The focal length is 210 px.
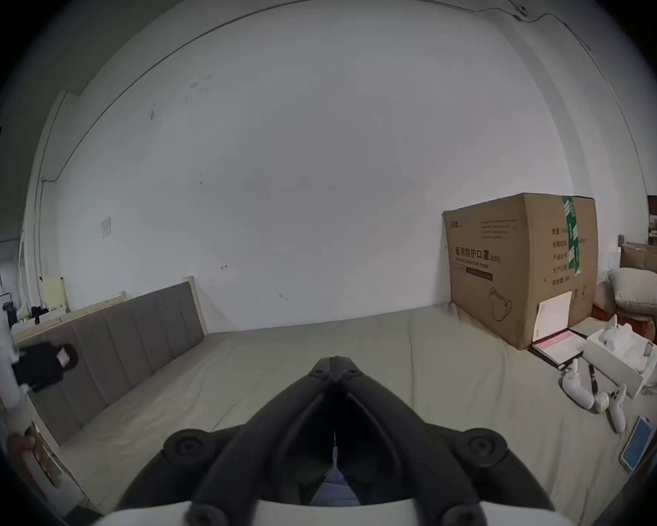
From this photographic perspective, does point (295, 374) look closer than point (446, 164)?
Yes

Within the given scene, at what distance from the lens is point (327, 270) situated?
43.56 inches

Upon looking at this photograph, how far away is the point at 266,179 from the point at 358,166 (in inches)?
19.64

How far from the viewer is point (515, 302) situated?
0.51 m

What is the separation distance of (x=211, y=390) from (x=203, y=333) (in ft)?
2.29

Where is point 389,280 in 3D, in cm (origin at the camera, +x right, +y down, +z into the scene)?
(32.1, 9.3, 108.3)

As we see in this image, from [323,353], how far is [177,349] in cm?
81.3

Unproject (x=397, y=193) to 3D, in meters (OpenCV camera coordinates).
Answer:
(0.358, -0.366, 1.029)

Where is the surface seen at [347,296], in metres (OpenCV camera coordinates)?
(0.100, 0.180, 1.110)

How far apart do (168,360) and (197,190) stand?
1.00 metres

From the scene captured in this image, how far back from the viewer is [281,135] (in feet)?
3.42

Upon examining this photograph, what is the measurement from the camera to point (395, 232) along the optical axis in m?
1.05

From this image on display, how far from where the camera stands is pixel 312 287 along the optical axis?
1123mm

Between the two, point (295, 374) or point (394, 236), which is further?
point (394, 236)

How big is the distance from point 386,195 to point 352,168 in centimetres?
22.4

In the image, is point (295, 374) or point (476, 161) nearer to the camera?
point (295, 374)

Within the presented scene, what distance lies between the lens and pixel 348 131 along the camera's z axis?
1008 millimetres

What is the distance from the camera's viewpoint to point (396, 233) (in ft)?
3.46

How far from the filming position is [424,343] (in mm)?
690

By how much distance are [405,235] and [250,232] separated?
0.84 m

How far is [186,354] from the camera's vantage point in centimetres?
88.4
